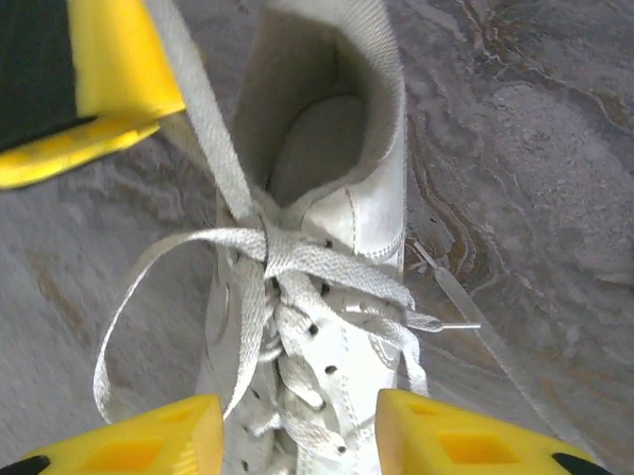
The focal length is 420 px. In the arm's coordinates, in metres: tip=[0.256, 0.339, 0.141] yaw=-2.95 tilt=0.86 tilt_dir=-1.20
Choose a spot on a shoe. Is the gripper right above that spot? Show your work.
Shoe: at (311, 316)
Spot straight below the gripper: (325, 417)
Gap right in the picture ≈ -0.002 m
Gap up in the picture ≈ 0.029 m
Picture right, in the arm's axes = (cos(yaw), sin(yaw)) = (cos(-2.95), sin(-2.95)) = (-0.982, -0.190)
Picture up, in the arm's axes = (-sin(yaw), cos(yaw)) = (0.190, -0.982)
Move = gap right · picture right + gap up · picture up = -0.002 · (-0.982, -0.190) + 0.029 · (0.190, -0.982) = (0.007, -0.028) m
New position = tip + move = (0.256, 0.339) + (0.007, -0.028) = (0.263, 0.311) m
Length of the move = √(0.007² + (-0.028)²) = 0.029 m
Lined up (within 0.02 m)? 0.029 ≥ 0.02, so no
